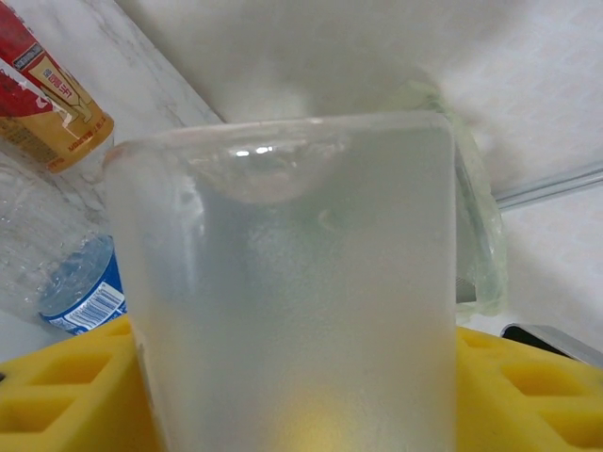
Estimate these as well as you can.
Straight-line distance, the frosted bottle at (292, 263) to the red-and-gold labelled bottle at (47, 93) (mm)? 239 mm
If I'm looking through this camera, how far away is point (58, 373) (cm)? 6.9 cm
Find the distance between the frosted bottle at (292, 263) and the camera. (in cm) 6.3 cm
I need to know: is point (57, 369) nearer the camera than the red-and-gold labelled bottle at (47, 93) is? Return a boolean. true
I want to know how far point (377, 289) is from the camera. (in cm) 6.6 cm
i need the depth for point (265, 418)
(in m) 0.064 m
